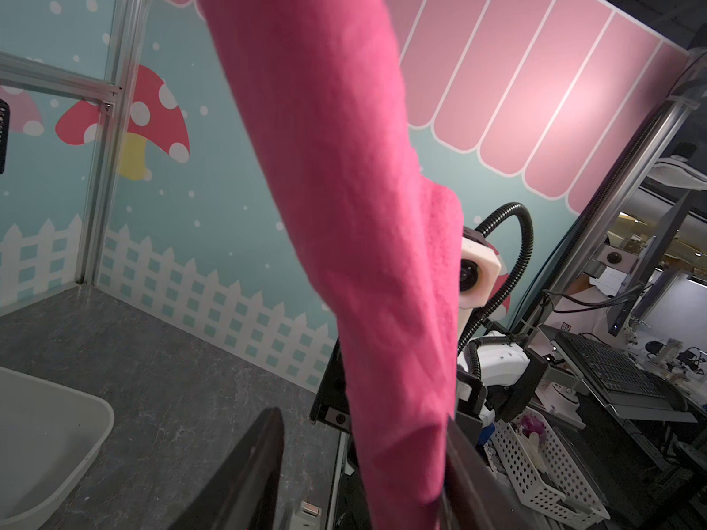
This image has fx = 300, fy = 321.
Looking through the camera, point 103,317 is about 664 mm away.
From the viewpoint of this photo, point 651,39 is 524 mm away.
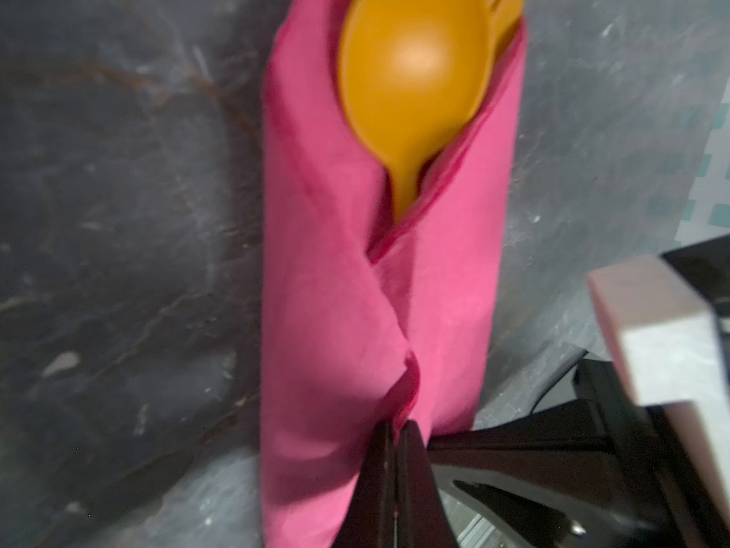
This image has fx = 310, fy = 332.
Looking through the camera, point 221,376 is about 87 mm away.
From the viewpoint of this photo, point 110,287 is 68 mm away.
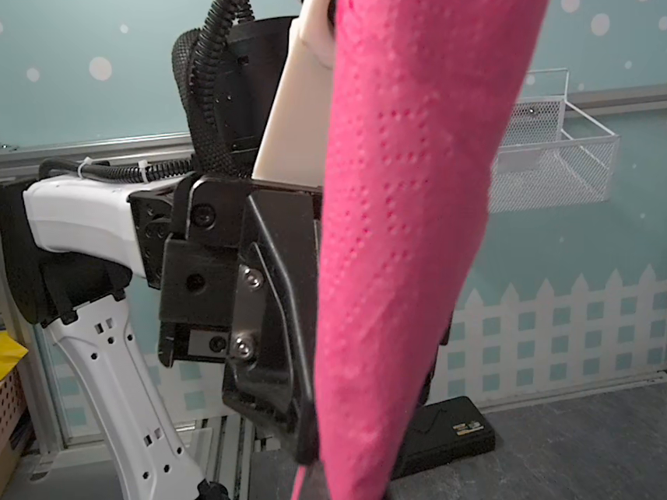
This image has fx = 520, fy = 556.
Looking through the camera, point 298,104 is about 166 mm away.
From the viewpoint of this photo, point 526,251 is 821 mm away.
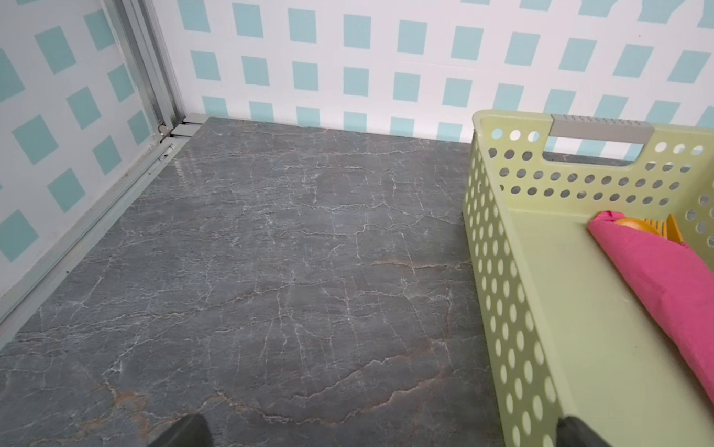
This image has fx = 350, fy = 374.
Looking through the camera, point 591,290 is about 249 mm away.
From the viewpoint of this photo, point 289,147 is 385 mm away.
